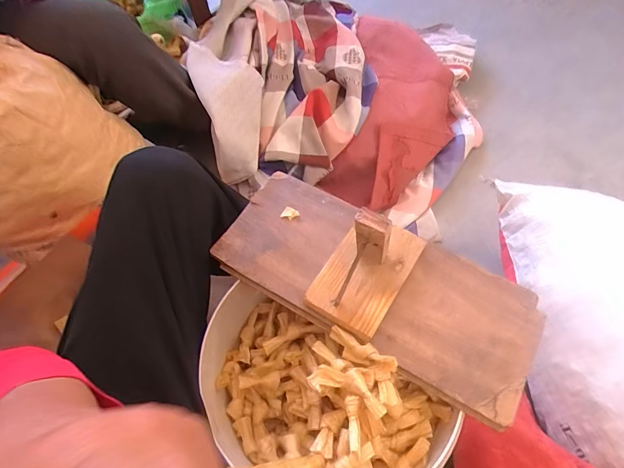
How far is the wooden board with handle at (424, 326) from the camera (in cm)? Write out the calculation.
Edge pixels: (244, 208), (529, 369)
Physical size ≈ 35.6 cm
Size in pixels = √((529 - 244)² + (369 - 208)²) = 327 px
Focal length ≈ 380 px
Depth = focal length · physical size / size in pixels = 380 · 35.6 / 327 = 41.4 cm
